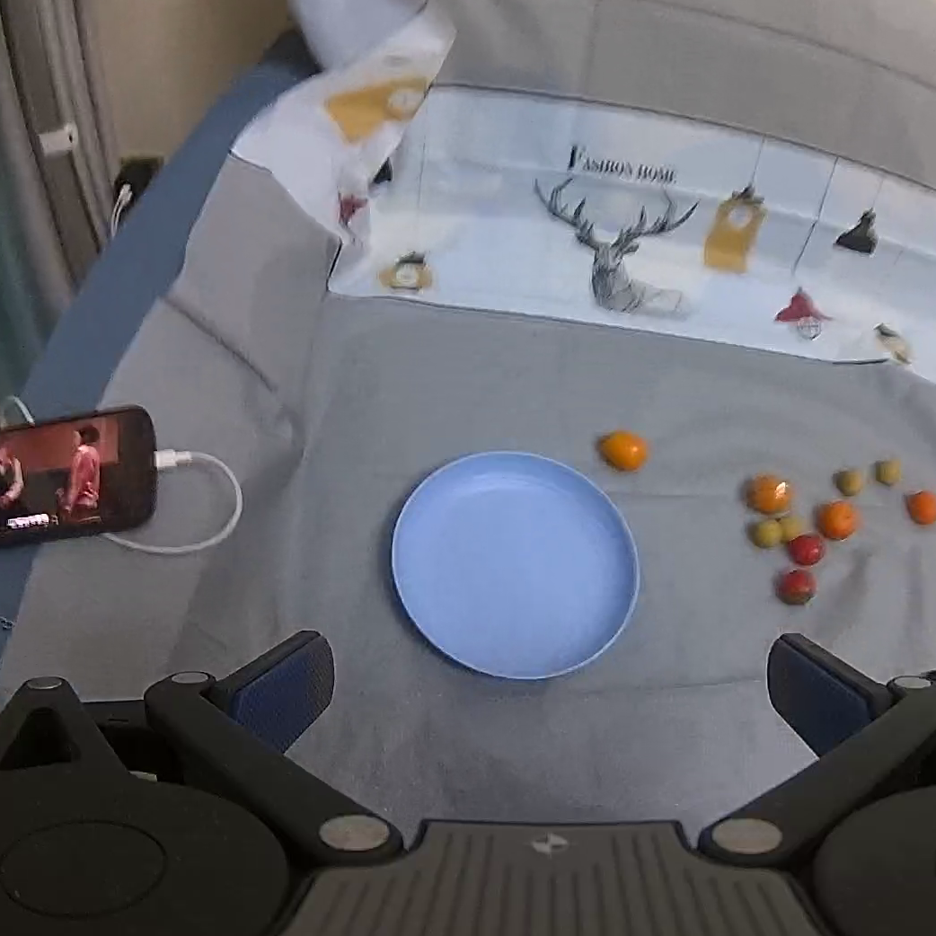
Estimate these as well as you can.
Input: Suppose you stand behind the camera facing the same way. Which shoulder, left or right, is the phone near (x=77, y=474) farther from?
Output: Right.
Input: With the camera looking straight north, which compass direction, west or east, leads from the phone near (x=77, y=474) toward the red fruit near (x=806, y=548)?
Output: East.
